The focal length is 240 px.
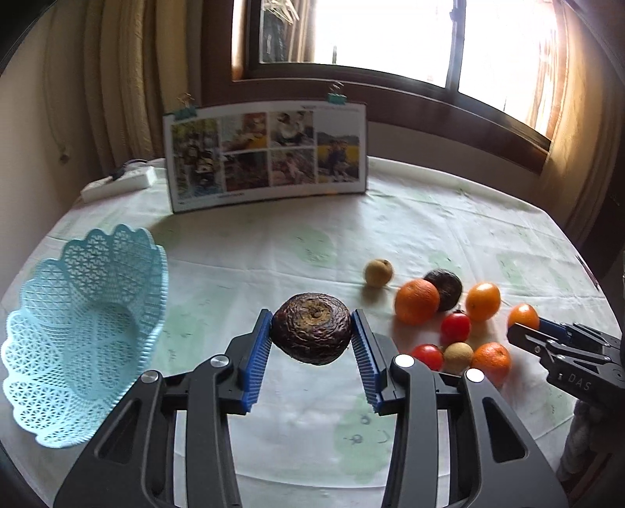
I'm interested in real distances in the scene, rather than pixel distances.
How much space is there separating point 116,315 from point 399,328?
0.846 feet

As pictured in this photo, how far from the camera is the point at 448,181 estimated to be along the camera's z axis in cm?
40.8

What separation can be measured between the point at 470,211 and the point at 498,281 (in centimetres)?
17.4

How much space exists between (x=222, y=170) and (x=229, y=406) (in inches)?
11.66

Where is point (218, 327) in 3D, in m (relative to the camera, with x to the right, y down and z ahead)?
(-0.074, 0.058, 0.178)

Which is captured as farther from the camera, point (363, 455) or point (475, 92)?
point (475, 92)

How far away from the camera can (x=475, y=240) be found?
0.944 ft

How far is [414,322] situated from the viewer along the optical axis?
0.177 m

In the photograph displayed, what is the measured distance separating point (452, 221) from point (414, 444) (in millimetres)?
351

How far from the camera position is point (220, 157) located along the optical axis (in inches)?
11.20

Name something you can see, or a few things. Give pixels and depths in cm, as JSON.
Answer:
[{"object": "dark wrinkled fruit", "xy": [311, 328], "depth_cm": 10.4}]

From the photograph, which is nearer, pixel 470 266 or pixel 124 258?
pixel 124 258

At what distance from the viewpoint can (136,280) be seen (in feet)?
0.592

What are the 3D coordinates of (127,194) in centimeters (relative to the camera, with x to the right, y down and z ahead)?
(-33.9, -11.3, 34.0)

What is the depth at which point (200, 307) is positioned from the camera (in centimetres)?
19.0

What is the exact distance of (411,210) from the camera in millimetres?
331

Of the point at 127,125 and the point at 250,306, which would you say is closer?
the point at 250,306

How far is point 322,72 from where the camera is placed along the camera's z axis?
2.031ft
